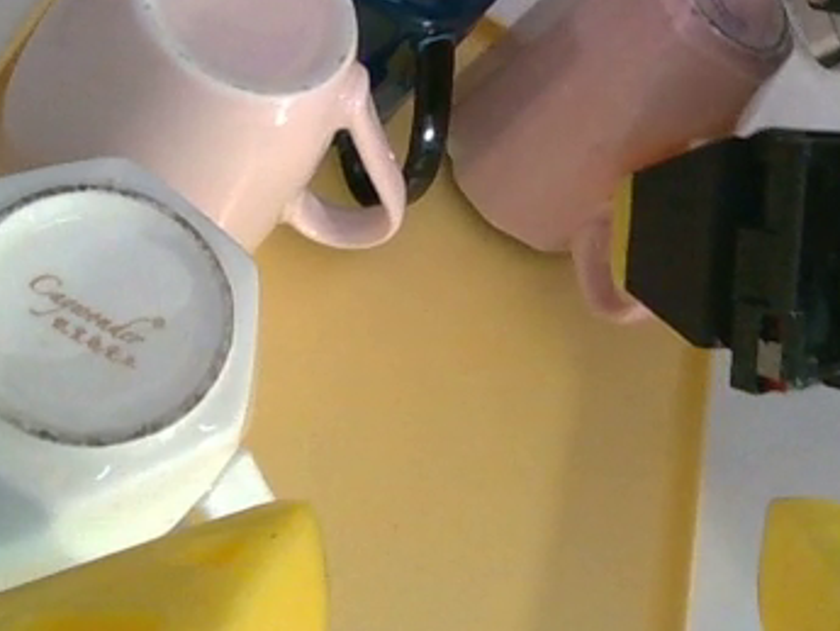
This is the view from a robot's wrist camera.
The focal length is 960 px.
Which wording, closer to or farther from, turns 'the pink mug at (641, 59) is ___ the lens than the white mug at (35, 352)' into an incorrect statement?
1: farther from
2: closer to
2
If a sheet slid horizontally across the camera's lens and covered the white mug at (35, 352) before the pink mug at (641, 59), which side did it come in from, right or left?
1: left
2: right
1
If the robot exchanged the positions of the pink mug at (641, 59) and the white mug at (35, 352), would the white mug at (35, 352) appear on the right or left of the pink mug at (641, 59)?
1: right
2: left
1
Making a collage where they overlap and the real depth order is kept, which of the pink mug at (641, 59) or the white mug at (35, 352) goes behind?
1: the pink mug
2: the white mug
1
